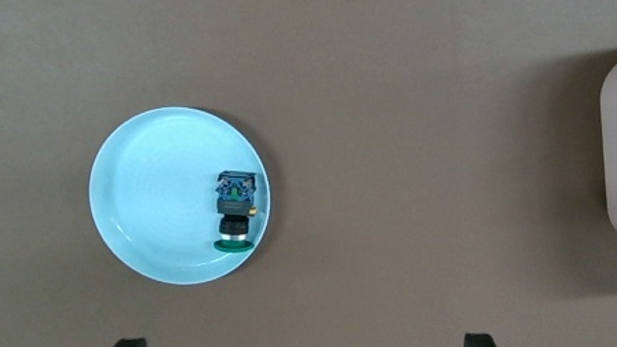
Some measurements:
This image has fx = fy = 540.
Input: Estimate the light blue plate @ column 156, row 168's real width, not how big it looks in the image.
[a] 0.099 m
[b] 0.182 m
Output: b
